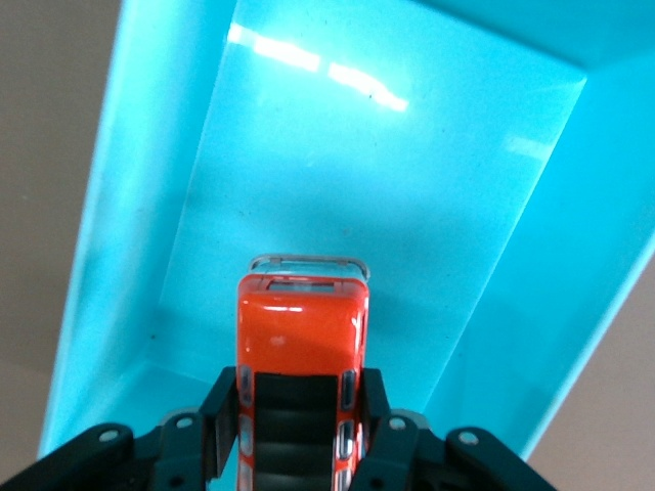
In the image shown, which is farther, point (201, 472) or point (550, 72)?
point (550, 72)

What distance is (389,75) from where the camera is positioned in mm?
244

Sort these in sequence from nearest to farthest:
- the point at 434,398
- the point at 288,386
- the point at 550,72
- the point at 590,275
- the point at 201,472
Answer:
the point at 201,472
the point at 288,386
the point at 590,275
the point at 550,72
the point at 434,398

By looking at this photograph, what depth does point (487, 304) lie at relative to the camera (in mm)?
269

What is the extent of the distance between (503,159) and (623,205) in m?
0.086

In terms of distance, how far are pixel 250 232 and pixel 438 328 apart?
0.152 meters

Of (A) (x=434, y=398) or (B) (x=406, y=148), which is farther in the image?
(A) (x=434, y=398)

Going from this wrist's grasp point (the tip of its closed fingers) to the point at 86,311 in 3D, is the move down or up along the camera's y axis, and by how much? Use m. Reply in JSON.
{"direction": "up", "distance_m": 0.027}

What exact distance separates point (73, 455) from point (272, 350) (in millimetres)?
60

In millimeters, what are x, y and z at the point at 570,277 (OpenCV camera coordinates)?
(124, 16, 203)

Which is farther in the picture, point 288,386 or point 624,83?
point 624,83

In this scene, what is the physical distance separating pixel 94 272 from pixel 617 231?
0.251 meters

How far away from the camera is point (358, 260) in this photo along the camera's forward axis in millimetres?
254

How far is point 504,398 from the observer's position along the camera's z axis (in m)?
0.220

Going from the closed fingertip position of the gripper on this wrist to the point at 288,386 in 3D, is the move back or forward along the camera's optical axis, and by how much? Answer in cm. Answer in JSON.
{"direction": "back", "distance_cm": 2.9}

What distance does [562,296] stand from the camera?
0.204m

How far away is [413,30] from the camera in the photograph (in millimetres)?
237

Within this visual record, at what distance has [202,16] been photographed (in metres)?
0.203

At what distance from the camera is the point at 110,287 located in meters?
0.212

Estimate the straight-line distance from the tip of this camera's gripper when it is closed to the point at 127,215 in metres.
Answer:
0.127

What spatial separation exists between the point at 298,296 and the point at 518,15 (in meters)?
0.195

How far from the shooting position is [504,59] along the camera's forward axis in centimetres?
24.2

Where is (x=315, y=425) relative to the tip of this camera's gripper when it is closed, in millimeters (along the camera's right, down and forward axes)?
(6, 2, -27)

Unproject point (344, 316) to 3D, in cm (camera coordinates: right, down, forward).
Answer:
(0.5, 2.3, 13.3)

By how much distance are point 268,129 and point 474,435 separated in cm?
20.9

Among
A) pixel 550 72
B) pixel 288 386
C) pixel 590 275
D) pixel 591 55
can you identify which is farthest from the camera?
pixel 550 72

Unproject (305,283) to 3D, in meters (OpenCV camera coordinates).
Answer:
(-0.009, 0.013, 0.142)
